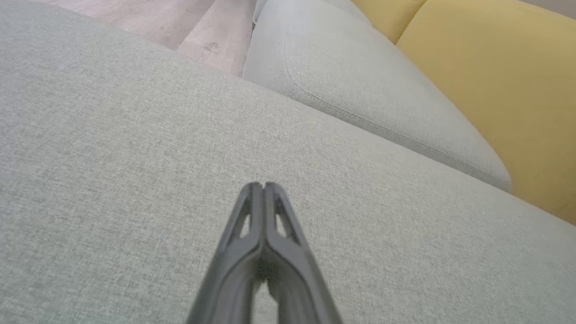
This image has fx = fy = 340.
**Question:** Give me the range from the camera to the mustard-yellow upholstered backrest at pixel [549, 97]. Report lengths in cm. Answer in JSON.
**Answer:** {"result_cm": 79.5}

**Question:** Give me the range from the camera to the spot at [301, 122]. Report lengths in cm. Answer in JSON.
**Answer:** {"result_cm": 36.5}

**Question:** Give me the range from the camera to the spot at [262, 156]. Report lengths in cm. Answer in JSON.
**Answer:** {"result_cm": 27.0}

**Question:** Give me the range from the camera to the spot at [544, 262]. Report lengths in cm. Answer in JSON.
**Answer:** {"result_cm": 34.7}

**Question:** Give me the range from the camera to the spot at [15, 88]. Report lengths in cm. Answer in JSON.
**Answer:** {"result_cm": 21.2}

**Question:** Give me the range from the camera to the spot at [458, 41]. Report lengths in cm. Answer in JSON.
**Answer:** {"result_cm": 118.8}

